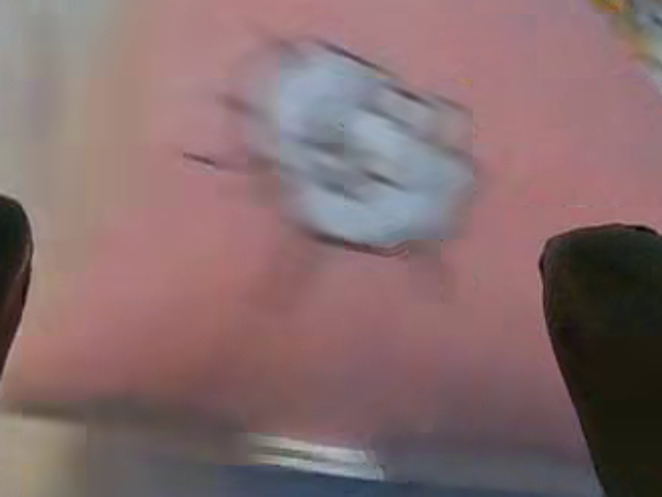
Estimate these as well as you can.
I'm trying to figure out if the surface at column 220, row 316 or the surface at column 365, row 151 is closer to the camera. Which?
The surface at column 220, row 316

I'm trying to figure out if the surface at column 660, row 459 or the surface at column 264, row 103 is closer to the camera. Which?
The surface at column 660, row 459

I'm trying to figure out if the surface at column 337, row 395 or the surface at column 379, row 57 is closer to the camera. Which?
The surface at column 337, row 395

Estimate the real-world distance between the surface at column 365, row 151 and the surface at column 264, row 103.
About 1.5in

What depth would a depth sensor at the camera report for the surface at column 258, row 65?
About 11.1in

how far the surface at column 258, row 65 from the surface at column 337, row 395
About 4.6in

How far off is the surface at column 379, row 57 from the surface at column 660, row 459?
About 8.9in

